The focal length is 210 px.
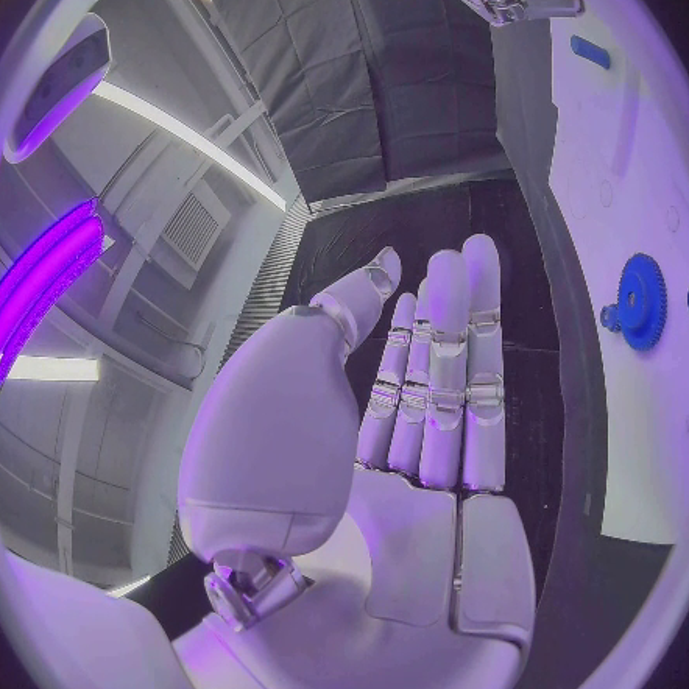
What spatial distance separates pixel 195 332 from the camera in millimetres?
1445

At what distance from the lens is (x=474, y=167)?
968mm

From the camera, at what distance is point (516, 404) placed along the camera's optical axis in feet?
1.797

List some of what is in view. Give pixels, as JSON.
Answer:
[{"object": "gear", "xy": [639, 301]}]

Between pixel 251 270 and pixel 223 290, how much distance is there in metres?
0.273

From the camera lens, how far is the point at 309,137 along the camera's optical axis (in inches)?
41.05

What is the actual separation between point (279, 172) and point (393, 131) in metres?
1.784

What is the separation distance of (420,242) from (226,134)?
5.654 feet

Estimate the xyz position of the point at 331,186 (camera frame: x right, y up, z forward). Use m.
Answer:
(-0.089, 0.847, 1.256)

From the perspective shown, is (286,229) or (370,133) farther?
(286,229)

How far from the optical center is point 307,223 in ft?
4.626

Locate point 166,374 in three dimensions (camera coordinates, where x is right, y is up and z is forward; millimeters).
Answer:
(-1325, -178, 1225)

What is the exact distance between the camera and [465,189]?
936 millimetres

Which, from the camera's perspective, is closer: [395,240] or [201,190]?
[395,240]

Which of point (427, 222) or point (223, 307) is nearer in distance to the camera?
point (427, 222)

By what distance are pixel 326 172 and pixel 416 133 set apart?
59.4cm

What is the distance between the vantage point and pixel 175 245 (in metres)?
1.303

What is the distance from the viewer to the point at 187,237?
1.377 meters
